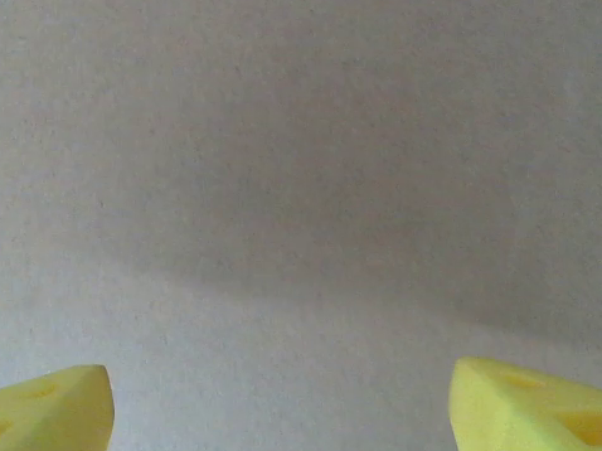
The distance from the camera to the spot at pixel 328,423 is 5 inches.
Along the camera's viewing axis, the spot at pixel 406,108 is 5 inches out.
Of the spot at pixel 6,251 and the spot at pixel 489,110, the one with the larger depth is the spot at pixel 6,251.
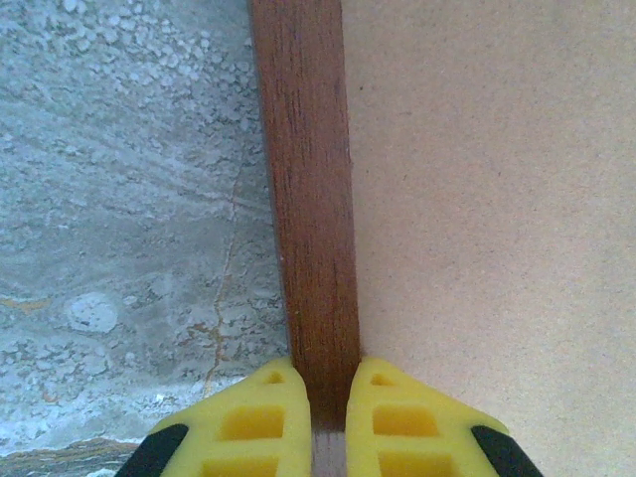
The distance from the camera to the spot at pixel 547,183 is 4 inches.
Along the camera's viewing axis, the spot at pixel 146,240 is 3 inches out.
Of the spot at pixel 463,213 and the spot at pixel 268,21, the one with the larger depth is the spot at pixel 463,213.
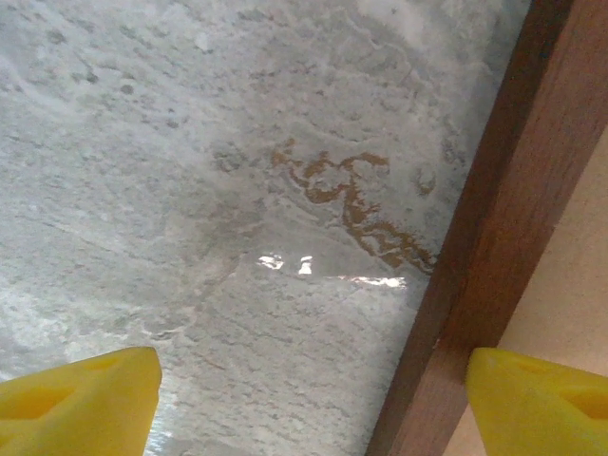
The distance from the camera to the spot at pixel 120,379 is 3 inches.
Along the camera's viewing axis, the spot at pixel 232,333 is 4 inches out.
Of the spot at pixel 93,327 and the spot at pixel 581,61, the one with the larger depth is the spot at pixel 93,327.
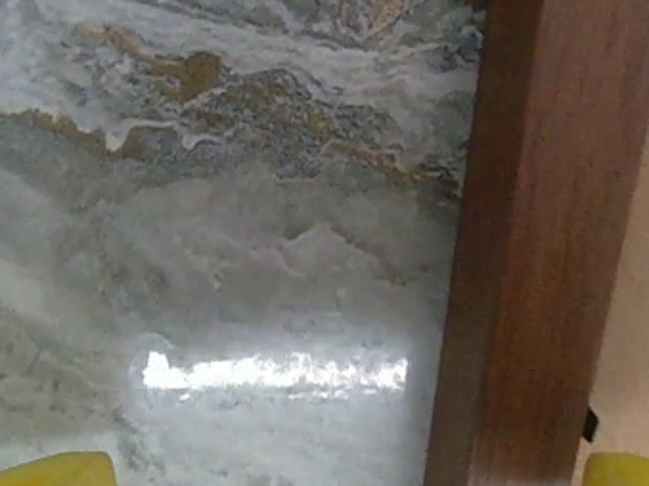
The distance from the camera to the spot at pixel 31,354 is 4 inches.
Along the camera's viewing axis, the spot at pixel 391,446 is 4 inches out.
